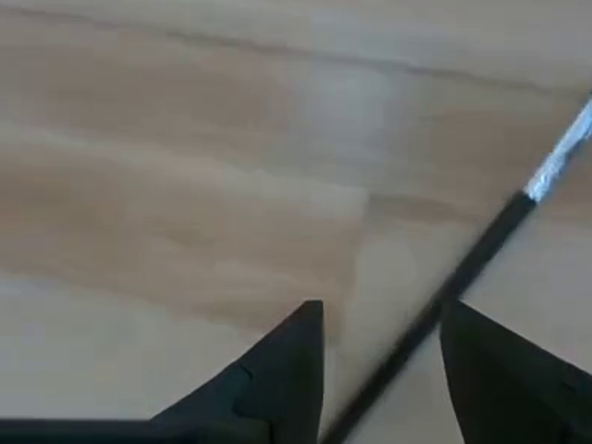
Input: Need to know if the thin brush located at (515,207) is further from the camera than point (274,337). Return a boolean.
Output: true
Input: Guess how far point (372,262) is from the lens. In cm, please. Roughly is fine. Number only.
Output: 13
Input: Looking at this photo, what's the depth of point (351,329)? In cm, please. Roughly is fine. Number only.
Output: 13
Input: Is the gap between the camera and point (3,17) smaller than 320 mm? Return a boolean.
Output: true
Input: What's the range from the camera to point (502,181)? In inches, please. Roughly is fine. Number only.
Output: 5
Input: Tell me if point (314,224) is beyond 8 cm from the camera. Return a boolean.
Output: true
